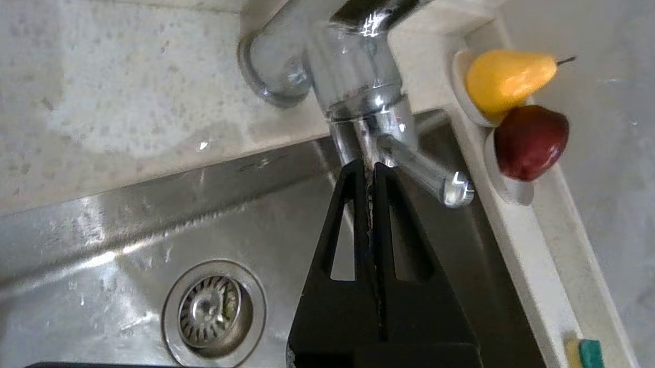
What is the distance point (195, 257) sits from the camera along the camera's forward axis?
0.388 m

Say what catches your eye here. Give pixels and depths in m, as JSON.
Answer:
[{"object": "chrome tap", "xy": [356, 88], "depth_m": 0.186}]

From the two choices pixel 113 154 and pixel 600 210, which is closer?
pixel 113 154

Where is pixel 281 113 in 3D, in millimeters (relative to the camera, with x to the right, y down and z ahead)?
(-29, -45, 234)

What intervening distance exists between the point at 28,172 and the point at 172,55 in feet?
0.296

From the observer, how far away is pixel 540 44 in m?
0.472

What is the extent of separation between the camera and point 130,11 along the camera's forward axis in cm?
18.1

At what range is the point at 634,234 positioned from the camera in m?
0.441

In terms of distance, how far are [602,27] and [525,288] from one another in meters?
0.324

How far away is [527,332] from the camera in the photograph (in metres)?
0.436

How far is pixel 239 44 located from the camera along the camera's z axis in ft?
0.738

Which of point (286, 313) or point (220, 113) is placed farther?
point (286, 313)

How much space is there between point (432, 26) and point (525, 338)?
399 millimetres

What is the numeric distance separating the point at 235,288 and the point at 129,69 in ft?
0.973

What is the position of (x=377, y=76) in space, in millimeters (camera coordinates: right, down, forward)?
(25, -55, 186)

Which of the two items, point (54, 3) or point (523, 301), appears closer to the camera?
point (54, 3)

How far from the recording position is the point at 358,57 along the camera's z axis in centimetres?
18.3

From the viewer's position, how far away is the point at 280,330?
0.433 metres
